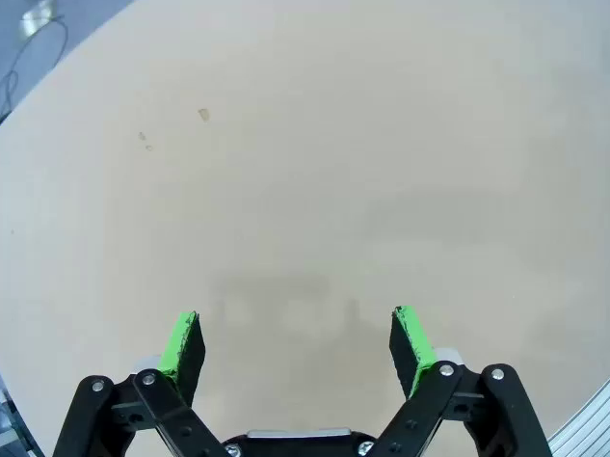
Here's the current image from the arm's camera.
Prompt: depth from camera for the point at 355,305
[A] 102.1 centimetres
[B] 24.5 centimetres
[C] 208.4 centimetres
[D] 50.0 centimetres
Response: [B]

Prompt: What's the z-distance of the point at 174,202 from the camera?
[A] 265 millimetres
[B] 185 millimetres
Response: [A]

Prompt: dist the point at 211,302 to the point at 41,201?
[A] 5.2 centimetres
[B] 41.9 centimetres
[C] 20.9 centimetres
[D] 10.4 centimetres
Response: [C]

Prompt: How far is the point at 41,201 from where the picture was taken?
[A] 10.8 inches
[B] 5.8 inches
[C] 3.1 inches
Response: [A]

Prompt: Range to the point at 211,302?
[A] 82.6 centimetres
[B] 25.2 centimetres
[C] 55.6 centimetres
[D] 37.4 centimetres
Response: [B]

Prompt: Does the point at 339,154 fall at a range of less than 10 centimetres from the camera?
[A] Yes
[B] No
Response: [B]

